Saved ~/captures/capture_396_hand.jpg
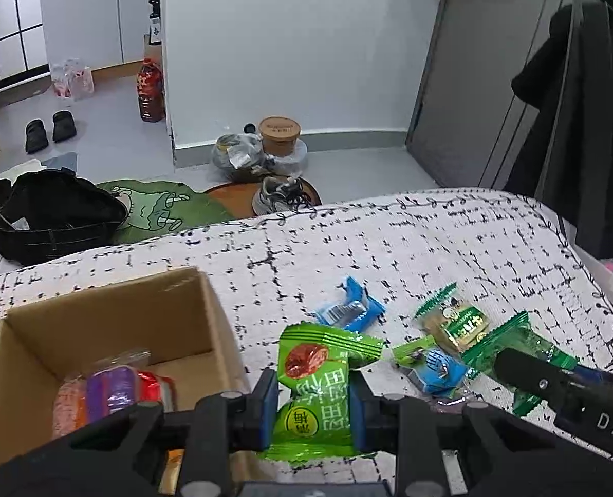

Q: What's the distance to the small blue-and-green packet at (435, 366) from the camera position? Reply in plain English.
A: 0.268m or so.
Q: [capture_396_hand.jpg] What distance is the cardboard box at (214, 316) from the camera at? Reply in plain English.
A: 0.210m.
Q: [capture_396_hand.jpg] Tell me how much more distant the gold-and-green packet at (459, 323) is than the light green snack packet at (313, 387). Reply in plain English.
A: The gap is 0.174m.
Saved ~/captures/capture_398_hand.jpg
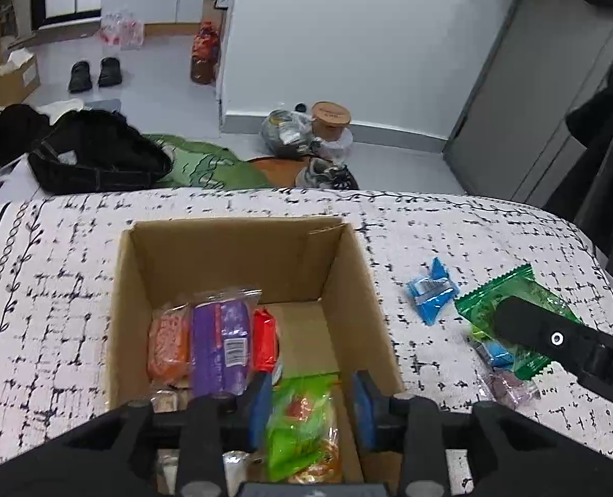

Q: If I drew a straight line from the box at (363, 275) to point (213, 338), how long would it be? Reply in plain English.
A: 0.113m or so.
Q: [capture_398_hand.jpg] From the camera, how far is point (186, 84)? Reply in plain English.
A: Roughly 1.538m from the viewpoint.
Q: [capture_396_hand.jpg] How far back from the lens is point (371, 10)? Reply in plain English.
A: It's about 1.110m away.
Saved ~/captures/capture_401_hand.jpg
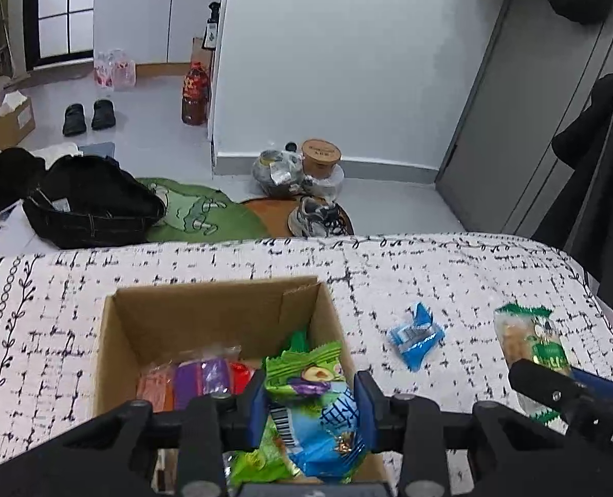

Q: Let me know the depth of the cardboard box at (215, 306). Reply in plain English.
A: 0.265m, roughly.
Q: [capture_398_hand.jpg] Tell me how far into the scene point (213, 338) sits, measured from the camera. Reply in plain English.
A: 0.258m or so.
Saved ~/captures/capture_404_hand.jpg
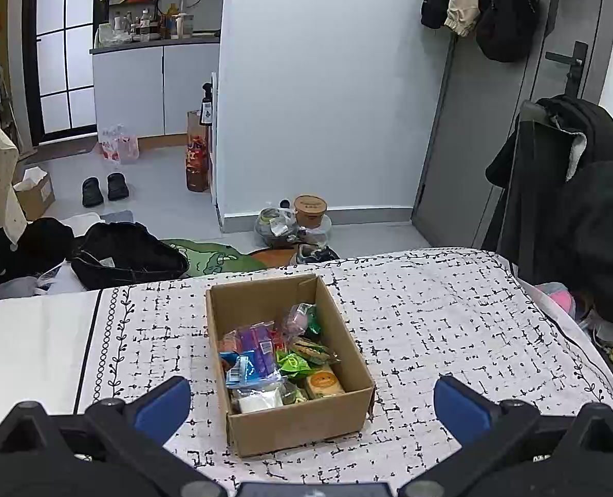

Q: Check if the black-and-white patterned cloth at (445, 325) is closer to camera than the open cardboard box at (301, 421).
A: No
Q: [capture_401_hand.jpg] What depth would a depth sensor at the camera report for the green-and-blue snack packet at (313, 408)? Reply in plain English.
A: 0.128m, roughly.
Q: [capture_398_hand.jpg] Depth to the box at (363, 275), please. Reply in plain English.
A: 0.243m from the camera.
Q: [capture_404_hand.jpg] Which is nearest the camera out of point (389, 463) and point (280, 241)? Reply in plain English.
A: Point (389, 463) is closest.
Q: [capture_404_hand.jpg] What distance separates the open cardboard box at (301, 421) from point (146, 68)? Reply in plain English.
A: Roughly 2.498m in a straight line.
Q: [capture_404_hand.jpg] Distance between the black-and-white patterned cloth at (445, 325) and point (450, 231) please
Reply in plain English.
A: Roughly 1.106m in a straight line.
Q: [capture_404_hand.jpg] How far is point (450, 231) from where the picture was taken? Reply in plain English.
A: Point (450, 231) sits about 1.588m away.
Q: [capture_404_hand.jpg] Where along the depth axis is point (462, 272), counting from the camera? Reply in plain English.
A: 0.692m from the camera.
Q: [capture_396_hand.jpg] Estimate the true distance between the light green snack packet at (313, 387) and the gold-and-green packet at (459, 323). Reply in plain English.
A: It comes to 0.216m.
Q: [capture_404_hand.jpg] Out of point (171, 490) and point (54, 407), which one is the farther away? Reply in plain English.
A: point (54, 407)
